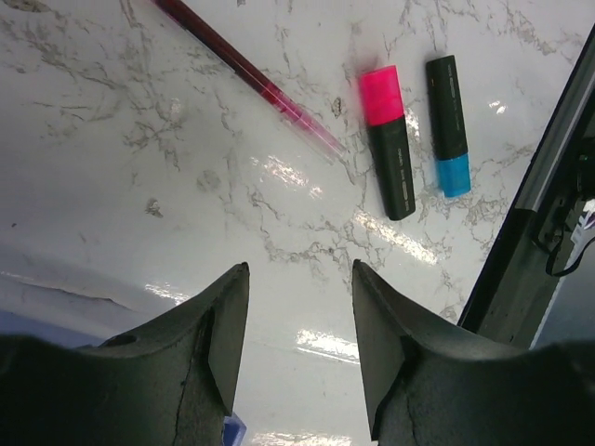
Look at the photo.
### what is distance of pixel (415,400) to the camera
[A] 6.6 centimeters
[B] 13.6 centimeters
A

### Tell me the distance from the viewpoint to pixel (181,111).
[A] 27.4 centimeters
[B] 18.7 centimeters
B

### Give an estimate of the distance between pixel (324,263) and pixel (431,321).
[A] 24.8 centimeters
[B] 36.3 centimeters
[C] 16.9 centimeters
C

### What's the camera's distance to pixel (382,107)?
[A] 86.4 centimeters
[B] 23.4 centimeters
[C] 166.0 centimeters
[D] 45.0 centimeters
B

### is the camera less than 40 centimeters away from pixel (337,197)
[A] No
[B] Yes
B

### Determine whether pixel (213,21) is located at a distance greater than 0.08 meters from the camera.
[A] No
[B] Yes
B

